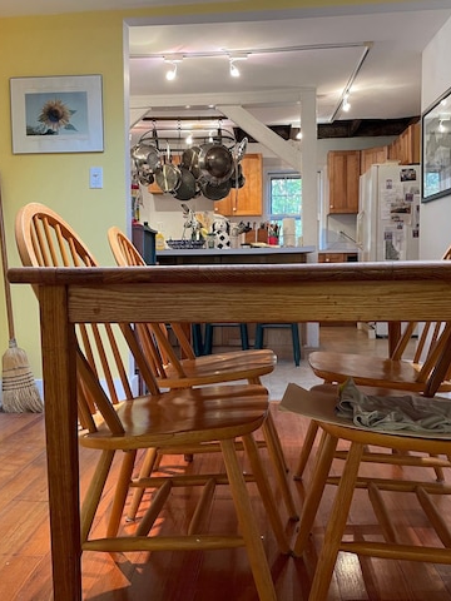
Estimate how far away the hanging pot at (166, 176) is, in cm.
512.5
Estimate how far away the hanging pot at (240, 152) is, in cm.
487.9
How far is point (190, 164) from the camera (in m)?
5.225
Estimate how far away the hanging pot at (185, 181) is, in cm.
532.4
